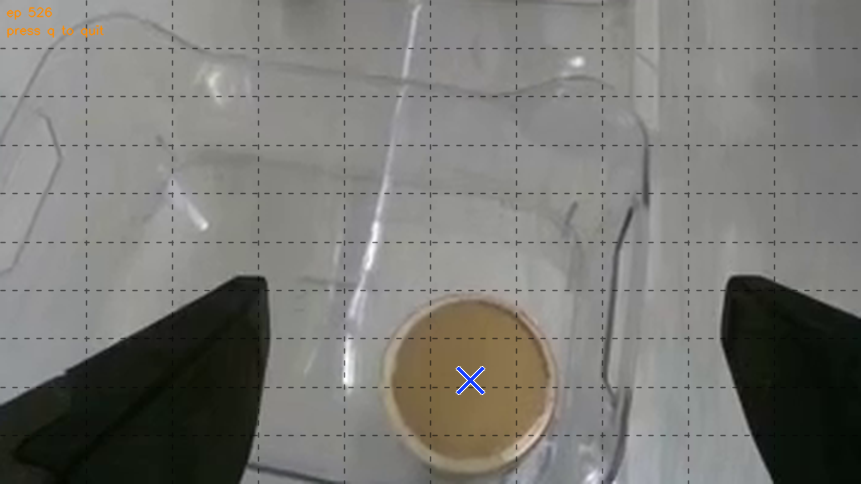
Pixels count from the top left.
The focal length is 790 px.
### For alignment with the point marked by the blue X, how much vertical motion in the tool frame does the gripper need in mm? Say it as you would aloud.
Ninety-eight millimetres down.

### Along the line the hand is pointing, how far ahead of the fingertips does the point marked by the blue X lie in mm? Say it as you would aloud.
One hundred twenty-four millimetres.

